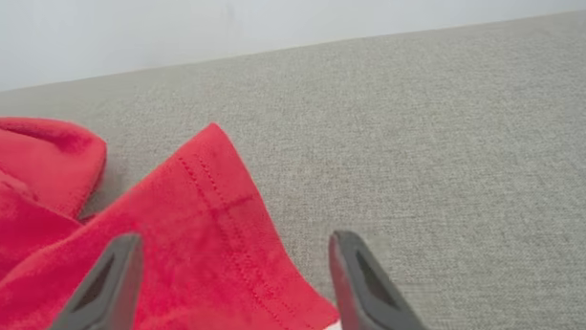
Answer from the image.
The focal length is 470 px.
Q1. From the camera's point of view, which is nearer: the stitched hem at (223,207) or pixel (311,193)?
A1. stitched hem at (223,207)

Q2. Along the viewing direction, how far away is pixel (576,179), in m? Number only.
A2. 0.209

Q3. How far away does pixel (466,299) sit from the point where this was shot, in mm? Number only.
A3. 164

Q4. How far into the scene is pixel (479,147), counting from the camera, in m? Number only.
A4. 0.236

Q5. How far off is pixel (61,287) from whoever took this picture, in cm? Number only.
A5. 15.8

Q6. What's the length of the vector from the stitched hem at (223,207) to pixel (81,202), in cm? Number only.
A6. 8.0

